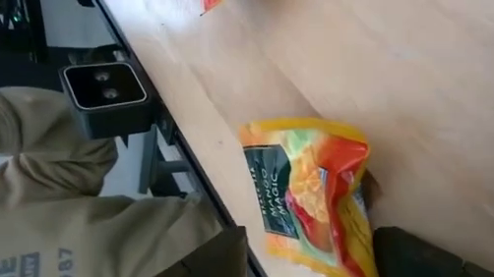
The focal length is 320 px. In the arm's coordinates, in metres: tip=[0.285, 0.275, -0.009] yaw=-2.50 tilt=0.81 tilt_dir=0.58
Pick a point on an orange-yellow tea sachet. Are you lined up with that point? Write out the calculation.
Orange-yellow tea sachet: pixel (305, 152)
Where the gripper would land if lowered vertically: (310, 232)
Gap right in the picture ≈ 0.002 m
Gap up in the picture ≈ 0.029 m
Picture right, in the arm's axes = (cos(yaw), sin(yaw)) = (cos(-2.50), sin(-2.50)) = (-0.801, -0.598)
Picture up, in the arm's axes = (-sin(yaw), cos(yaw)) = (0.598, -0.801)
Move = gap right × picture right + gap up × picture up = 0.002 × (-0.801, -0.598) + 0.029 × (0.598, -0.801) = (0.016, -0.024) m
Goal = tip + move = (0.285, 0.275) + (0.016, -0.024) = (0.301, 0.251) m
Distance to move = √(0.016² + (-0.024)²) = 0.029 m
Lined up (within 0.02 m)? 0.029 ≥ 0.02, so no
